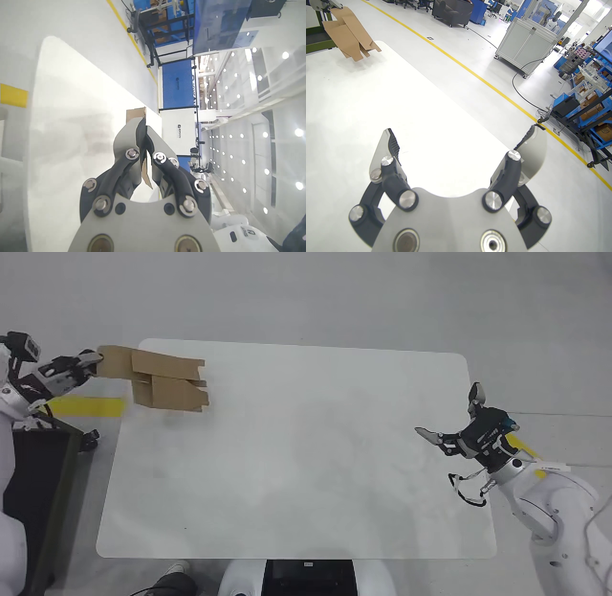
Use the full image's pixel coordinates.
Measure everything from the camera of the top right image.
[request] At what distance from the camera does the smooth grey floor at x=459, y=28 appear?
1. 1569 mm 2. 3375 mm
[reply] 2
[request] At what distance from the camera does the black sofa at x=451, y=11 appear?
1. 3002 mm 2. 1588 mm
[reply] 1
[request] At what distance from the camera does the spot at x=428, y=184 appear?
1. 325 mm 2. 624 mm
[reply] 1
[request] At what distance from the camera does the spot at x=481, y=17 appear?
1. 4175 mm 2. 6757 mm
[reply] 1
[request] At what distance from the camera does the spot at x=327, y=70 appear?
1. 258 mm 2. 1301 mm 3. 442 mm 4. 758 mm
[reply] 3
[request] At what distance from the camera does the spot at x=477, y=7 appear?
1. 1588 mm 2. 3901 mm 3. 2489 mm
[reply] 2
